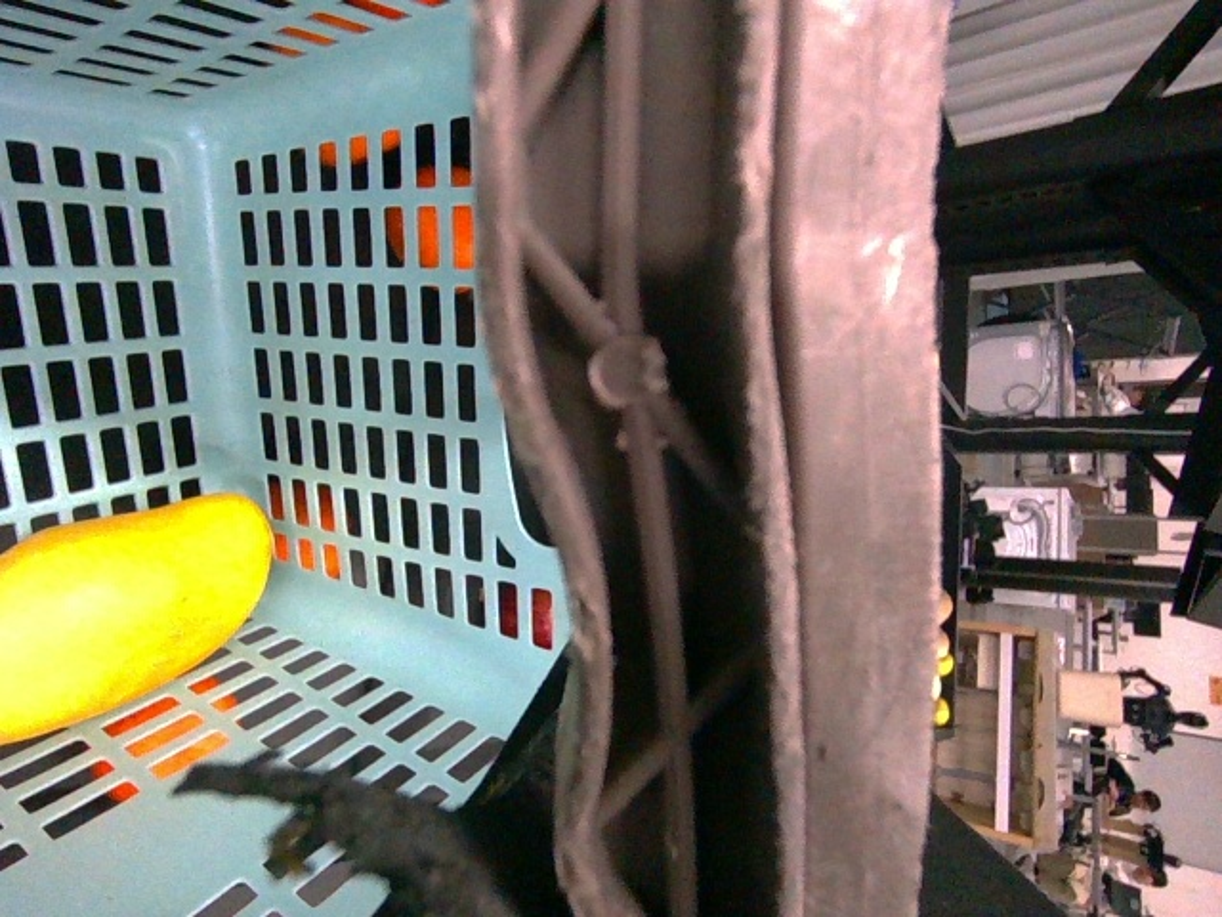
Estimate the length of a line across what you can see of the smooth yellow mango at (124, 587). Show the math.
Actual size ≈ 6.4 cm
Endpoints: (108, 516), (148, 691)
Size in the image = √((148 − 108)² + (691 − 516)²) = 180 px
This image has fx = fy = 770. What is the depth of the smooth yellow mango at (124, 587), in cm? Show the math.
Depth = focal length × actual size ÷ size in the image = 770 × 6.4 ÷ 180 = 27.4 cm
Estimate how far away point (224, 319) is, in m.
0.311
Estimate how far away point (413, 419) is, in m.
0.288
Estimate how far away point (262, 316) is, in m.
0.306
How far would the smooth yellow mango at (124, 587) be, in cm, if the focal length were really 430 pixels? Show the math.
Depth = focal length × actual size ÷ size in the image = 430 × 6.4 ÷ 180 = 15.3 cm
